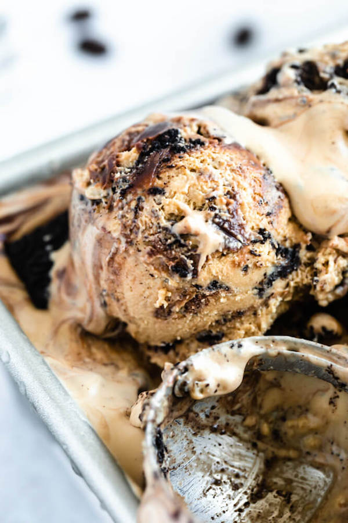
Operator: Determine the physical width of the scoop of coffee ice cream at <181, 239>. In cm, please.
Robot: That'd be about 5.3 centimetres.
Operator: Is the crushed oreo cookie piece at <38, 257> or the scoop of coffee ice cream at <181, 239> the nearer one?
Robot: Going with the scoop of coffee ice cream.
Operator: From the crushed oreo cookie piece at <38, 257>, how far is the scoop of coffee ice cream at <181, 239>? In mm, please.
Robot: roughly 53 millimetres
